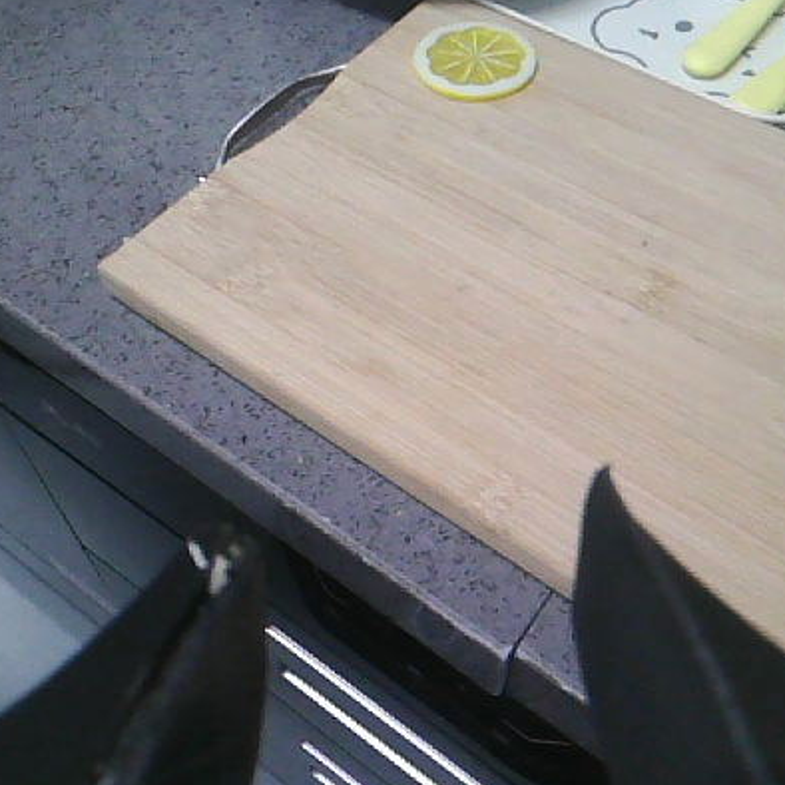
Which of the image's two halves, left or right, should you print if you want the part of the cutting board at (574, 273) in the print?
right
Suppose someone pokes the cutting board at (574, 273) so it slides left in the picture; does it go toward the centre or away from the centre of the frame?
toward the centre
